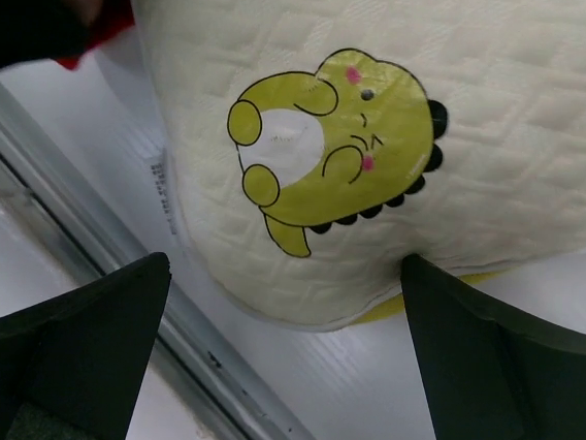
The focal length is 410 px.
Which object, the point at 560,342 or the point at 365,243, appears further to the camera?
the point at 365,243

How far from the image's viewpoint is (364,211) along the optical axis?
0.430ft

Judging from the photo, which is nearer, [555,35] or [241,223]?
[555,35]

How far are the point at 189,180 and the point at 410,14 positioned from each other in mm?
90

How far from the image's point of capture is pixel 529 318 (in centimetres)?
8.7

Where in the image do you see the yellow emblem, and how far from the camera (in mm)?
[331, 142], 124 mm

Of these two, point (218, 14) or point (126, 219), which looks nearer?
point (218, 14)

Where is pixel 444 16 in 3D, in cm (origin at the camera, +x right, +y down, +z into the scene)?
(4.1, -5.5, 10.7)

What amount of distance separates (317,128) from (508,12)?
0.059 m

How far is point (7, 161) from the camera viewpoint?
0.235 m

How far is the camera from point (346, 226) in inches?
5.32

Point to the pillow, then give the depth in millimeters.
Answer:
(476, 100), 111 millimeters

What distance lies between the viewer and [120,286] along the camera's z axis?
111 mm

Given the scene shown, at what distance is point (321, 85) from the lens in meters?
0.119

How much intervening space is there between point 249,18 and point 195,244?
84 mm

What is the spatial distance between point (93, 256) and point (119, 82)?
100mm

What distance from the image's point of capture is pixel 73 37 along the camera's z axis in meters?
0.158

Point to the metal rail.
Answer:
[115,265]

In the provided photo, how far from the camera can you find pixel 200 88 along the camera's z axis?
0.132m

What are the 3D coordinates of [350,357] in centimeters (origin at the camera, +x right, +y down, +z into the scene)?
(3.0, 7.2, 21.3)
